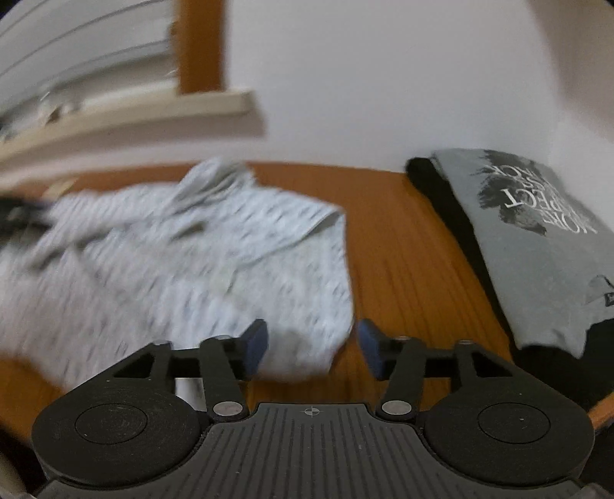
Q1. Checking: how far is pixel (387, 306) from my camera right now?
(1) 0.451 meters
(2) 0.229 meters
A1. (2)

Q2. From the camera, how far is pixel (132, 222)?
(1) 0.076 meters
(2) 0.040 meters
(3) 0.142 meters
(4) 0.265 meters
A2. (4)

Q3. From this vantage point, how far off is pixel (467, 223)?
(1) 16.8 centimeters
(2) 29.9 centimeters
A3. (2)

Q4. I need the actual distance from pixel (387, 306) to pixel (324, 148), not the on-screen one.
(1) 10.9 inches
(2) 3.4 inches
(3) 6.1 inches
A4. (1)

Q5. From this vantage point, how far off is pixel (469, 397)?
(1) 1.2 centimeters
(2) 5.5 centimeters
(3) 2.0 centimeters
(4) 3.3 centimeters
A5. (2)

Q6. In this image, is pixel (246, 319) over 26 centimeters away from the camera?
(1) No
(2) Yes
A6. (1)

